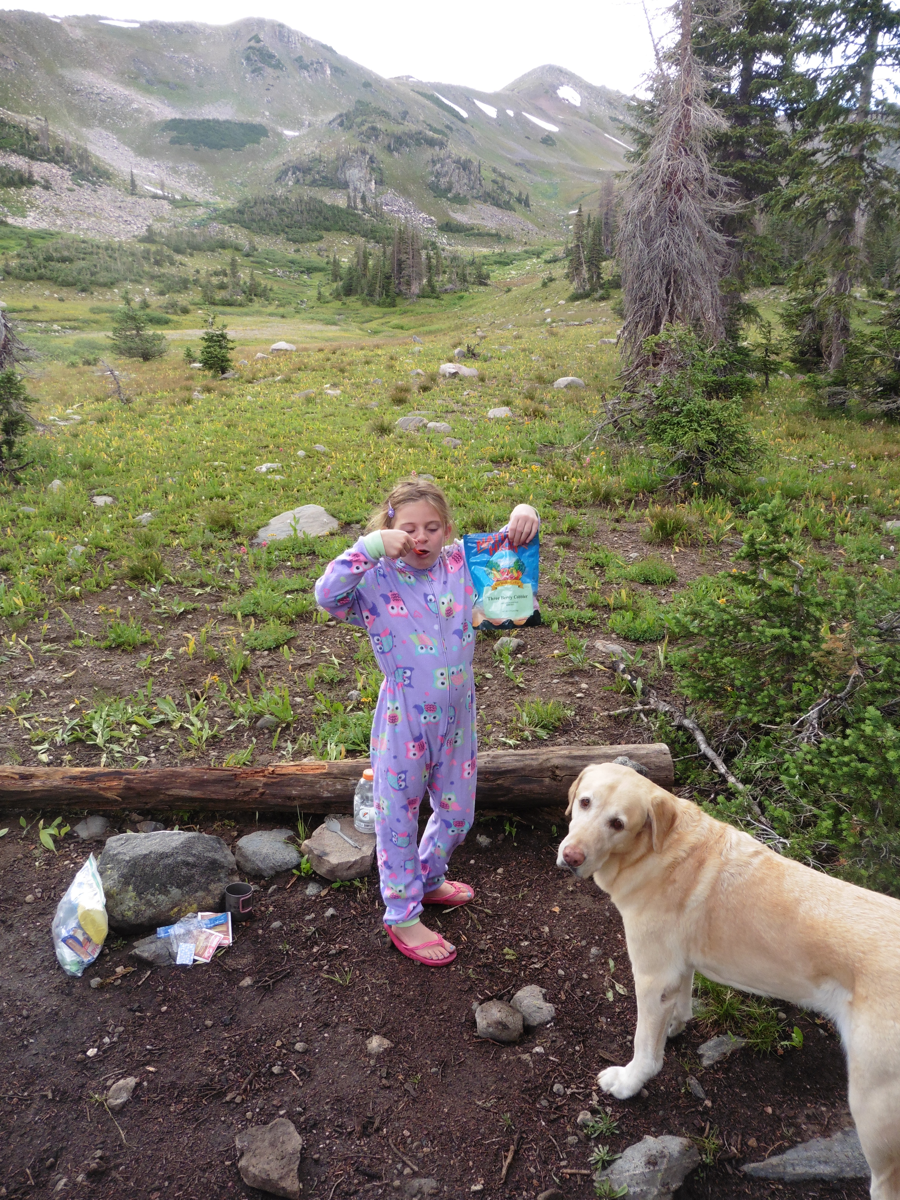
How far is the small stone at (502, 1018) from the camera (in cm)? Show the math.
Opposite edges: (475, 1020), (523, 1020)
Physical size: about 23.3 cm
Apparent size = 523 - 475 = 48 px
Focal length: about 640 px
Distance from the camera = focal length * physical size / apparent size = 640 * 23.3 / 48 = 310.7 cm
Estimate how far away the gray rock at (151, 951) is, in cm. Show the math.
Opposite edges: (128, 956), (173, 956)
Physical size: about 25.0 cm
Apparent size = 173 - 128 = 45 px
Distance from the camera = focal length * physical size / apparent size = 640 * 25.0 / 45 = 355.6 cm
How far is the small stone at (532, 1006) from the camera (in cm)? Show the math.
Opposite edges: (522, 988), (546, 1024)
Physical size: about 22.0 cm
Apparent size = sqrt((546 - 522)^2 + (1024 - 988)^2) = 43 px
Distance from the camera = focal length * physical size / apparent size = 640 * 22.0 / 43 = 327.4 cm
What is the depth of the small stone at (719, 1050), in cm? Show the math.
Opposite edges: (701, 1065), (745, 1038)
Physical size: about 23.9 cm
Apparent size = sqrt((745 - 701)^2 + (1065 - 1038)^2) = 52 px
Distance from the camera = focal length * physical size / apparent size = 640 * 23.9 / 52 = 294.2 cm
